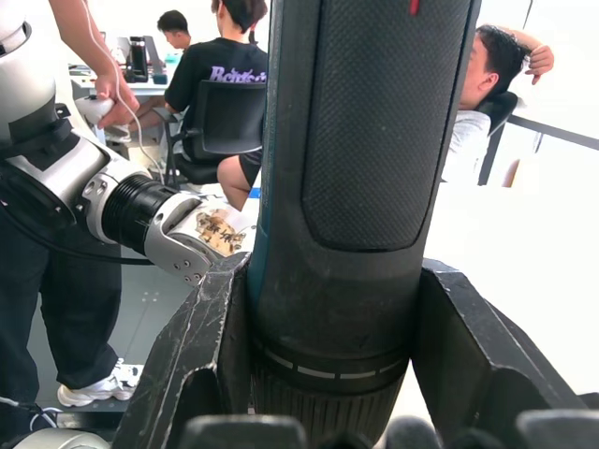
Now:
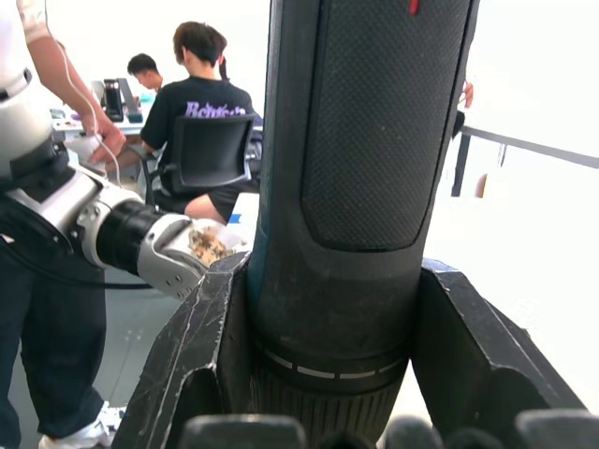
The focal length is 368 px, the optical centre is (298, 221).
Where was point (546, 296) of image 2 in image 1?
[576, 305]
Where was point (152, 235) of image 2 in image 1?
[160, 215]
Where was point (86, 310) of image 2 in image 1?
[102, 271]
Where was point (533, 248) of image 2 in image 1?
[565, 248]
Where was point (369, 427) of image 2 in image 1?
on the gripper
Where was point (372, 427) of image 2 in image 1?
on the gripper
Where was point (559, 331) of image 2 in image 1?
[588, 346]
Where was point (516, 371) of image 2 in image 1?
on the gripper
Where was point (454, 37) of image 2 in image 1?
on the gripper
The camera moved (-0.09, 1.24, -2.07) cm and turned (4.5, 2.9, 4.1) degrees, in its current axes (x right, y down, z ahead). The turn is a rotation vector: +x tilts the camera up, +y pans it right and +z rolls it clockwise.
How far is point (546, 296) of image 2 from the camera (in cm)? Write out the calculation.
In image 1: (576, 305)
Lens distortion: small
Without the rotation = (576, 305) rotated by (-4.5, -2.9, -4.1) degrees = (559, 313)
Shift in y = 313 − 296 = 17 px
Pixels from centre = 313 − 221 = 92 px
Depth = (focal length × move down − pixels from centre × move ahead) ÷ shift = (368 × 1.24 − 92 × (-2.07)) ÷ 17 = (456.32 − (-190.44)) ÷ 17 = 646.76 ÷ 17 = 38.0 cm
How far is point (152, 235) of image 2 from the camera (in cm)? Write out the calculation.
In image 1: (160, 215)
Lens distortion: small
Without the rotation = (160, 215) rotated by (-4.5, -2.9, -4.1) degrees = (139, 255)
Shift in y = 255 − 235 = 20 px
Pixels from centre = 255 − 221 = 34 px
Depth = (focal length × move down − pixels from centre × move ahead) ÷ shift = (368 × 1.24 − 34 × (-2.07)) ÷ 20 = (456.32 − (-70.38)) ÷ 20 = 526.7 ÷ 20 = 26.3 cm
